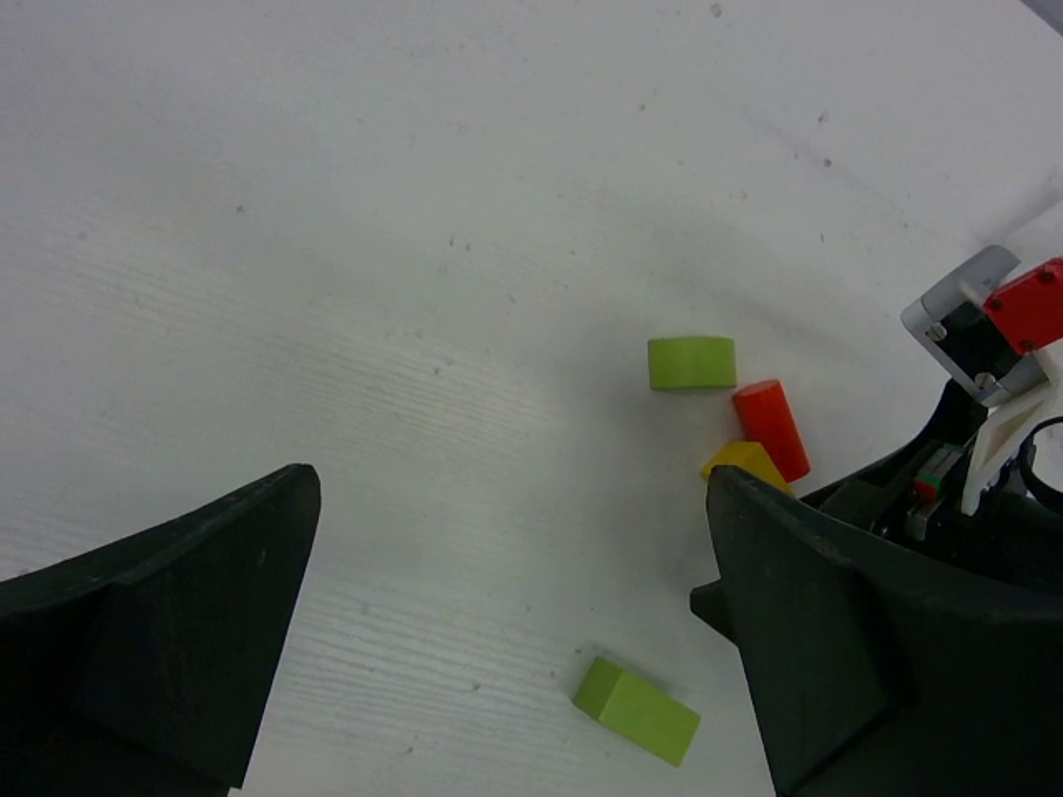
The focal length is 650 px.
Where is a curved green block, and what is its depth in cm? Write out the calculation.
Position in the image: (685, 364)
Opposite edges: (691, 337), (693, 387)
Span in the image = √((693 - 691)² + (387 - 337)²) = 50 px
True span ≈ 2.5 cm
Depth = focal length × true span / span in the image = 650 × 2.5 / 50 = 32.5 cm
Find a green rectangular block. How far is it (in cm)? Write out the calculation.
Position in the image: (615, 696)
Opposite edges: (584, 681), (691, 741)
Span in the image = √((691 - 584)² + (741 - 681)²) = 123 px
True span ≈ 5.6 cm
Depth = focal length × true span / span in the image = 650 × 5.6 / 123 = 29.6 cm
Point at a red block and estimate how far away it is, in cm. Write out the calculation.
Position in the image: (761, 405)
Opposite edges: (754, 386), (789, 481)
Span in the image = √((789 - 754)² + (481 - 386)²) = 101 px
True span ≈ 5.3 cm
Depth = focal length × true span / span in the image = 650 × 5.3 / 101 = 34.1 cm
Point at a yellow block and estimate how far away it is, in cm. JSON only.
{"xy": [758, 457], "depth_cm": 31.8}
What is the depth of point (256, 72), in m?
0.262
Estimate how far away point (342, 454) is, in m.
0.265
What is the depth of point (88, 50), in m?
0.239
